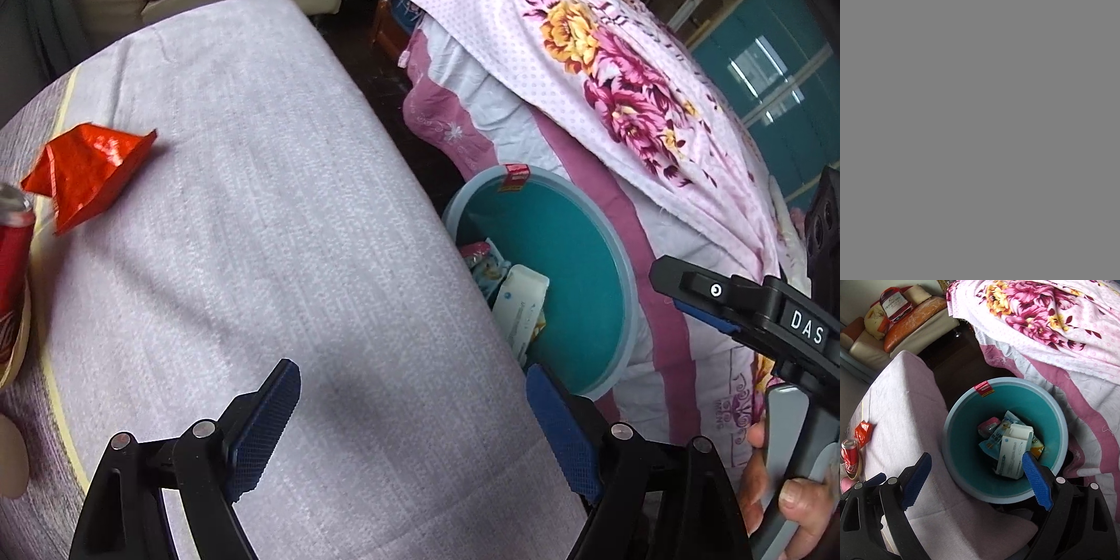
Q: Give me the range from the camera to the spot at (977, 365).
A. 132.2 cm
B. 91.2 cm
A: B.
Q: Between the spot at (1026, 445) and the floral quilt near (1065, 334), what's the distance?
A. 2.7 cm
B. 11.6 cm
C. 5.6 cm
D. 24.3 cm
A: D.
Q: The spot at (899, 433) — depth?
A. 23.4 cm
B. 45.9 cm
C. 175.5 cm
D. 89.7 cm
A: A.
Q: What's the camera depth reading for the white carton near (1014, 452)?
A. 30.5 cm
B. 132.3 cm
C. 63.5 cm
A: A.
